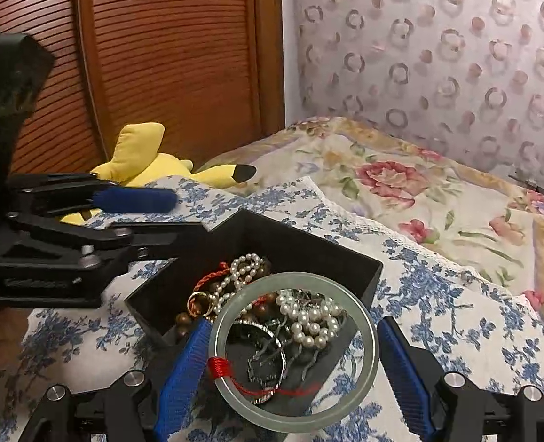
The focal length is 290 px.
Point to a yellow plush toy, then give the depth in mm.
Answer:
(145,157), 621 mm

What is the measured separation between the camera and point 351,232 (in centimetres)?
66.0

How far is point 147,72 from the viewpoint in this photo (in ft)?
2.589

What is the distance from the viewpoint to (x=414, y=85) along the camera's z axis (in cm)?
156.6

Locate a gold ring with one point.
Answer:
(197, 303)

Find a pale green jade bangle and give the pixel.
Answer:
(294, 352)

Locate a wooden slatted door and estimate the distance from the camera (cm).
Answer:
[131,39], 68.9 cm

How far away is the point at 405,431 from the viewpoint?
135 mm

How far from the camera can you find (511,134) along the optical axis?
128.3cm

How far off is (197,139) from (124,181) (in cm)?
50.9

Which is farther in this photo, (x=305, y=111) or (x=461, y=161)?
(x=305, y=111)

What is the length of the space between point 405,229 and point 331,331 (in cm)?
63.9

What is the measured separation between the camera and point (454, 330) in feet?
0.623

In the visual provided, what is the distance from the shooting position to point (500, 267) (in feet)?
1.886

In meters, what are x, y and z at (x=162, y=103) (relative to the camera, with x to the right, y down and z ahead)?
(-0.376, -0.404, 0.883)

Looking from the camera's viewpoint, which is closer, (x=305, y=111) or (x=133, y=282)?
(x=133, y=282)

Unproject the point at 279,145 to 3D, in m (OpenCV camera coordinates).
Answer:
(0.029, -0.304, 1.132)

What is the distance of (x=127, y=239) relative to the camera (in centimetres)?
11.9

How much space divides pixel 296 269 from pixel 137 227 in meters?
0.140

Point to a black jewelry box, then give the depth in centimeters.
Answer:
(310, 241), 21.7 centimeters

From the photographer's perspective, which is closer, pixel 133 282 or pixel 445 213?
pixel 133 282

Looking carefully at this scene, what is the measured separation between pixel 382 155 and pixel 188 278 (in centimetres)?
108.6
